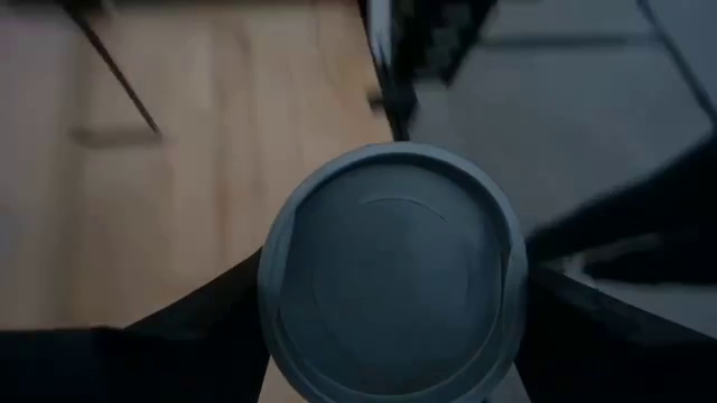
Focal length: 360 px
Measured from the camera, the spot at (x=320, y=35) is 46.7cm away.
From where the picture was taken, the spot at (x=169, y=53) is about 42.5cm away.
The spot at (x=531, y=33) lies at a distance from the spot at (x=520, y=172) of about 75.4cm.
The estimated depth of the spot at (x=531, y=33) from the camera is 163.9cm.
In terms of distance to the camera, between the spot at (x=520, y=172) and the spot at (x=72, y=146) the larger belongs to the spot at (x=520, y=172).
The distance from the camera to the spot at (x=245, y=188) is 37.6cm.
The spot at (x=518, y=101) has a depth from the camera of 147.3cm.
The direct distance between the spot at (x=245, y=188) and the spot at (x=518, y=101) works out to 139.6cm.
